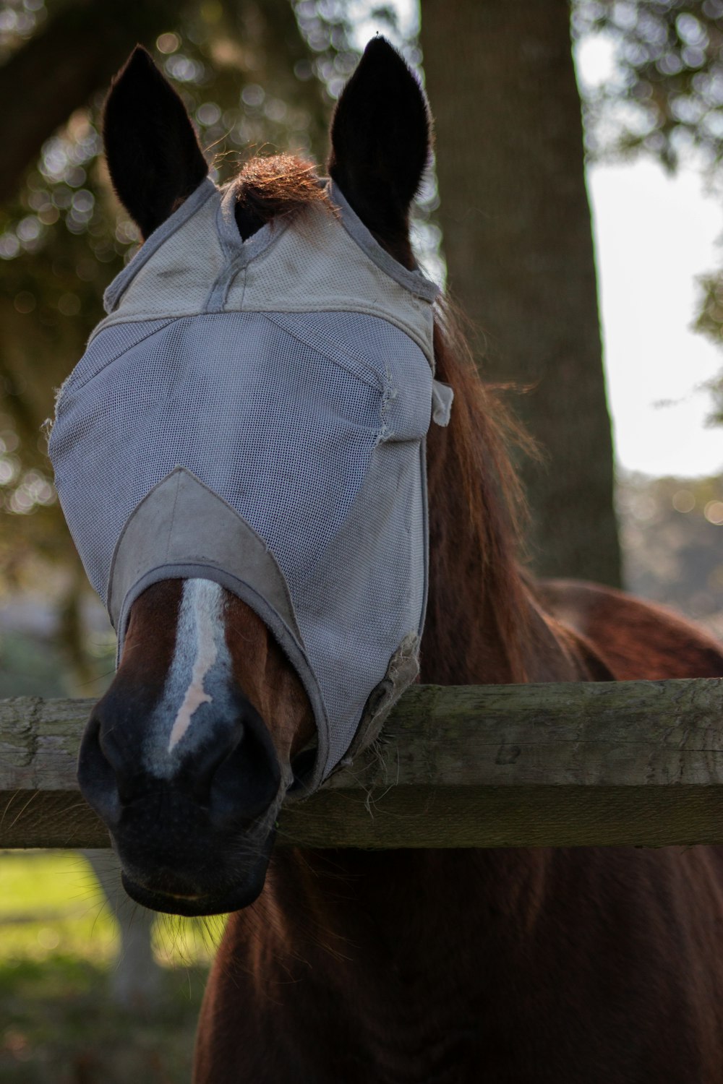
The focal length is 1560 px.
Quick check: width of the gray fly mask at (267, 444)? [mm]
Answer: 290
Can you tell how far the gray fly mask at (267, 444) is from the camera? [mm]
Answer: 1083
